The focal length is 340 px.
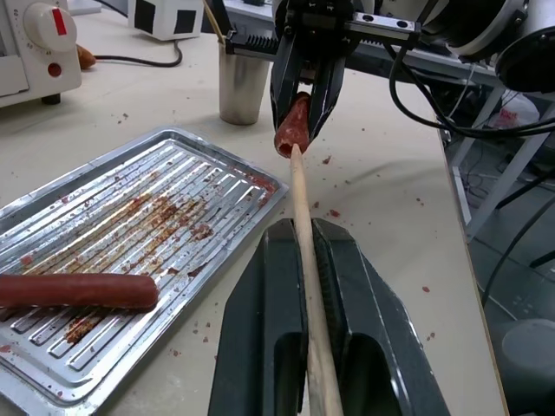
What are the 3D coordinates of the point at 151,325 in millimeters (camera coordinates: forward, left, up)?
(179, 66, -61)

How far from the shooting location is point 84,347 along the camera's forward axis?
0.167 meters

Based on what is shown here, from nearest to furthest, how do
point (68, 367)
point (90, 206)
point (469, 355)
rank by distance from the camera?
point (68, 367)
point (469, 355)
point (90, 206)

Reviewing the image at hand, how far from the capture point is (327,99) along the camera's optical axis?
18.5 centimetres

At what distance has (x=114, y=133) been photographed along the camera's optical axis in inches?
13.35

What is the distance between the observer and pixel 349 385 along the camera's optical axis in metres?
0.063

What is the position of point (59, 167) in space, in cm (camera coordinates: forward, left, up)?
(27.5, 17.5, 3.4)

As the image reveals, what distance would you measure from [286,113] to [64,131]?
0.257 meters

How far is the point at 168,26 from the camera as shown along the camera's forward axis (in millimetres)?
608

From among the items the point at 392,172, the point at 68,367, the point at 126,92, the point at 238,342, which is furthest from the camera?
the point at 126,92

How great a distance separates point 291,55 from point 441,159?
30.1cm

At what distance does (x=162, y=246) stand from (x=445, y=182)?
0.303 meters

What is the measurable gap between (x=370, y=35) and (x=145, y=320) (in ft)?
0.660

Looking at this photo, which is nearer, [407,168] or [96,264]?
[96,264]

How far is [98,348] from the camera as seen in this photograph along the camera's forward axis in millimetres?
167

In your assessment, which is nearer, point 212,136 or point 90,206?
point 90,206

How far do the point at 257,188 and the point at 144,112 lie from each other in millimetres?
187

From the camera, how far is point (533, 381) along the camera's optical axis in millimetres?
334

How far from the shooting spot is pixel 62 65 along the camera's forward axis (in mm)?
336

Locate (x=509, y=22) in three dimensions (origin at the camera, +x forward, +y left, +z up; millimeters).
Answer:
(258, -179, 143)

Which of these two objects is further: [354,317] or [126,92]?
[126,92]

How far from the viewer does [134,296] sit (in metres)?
0.182

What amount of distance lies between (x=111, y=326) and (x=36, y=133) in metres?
0.228
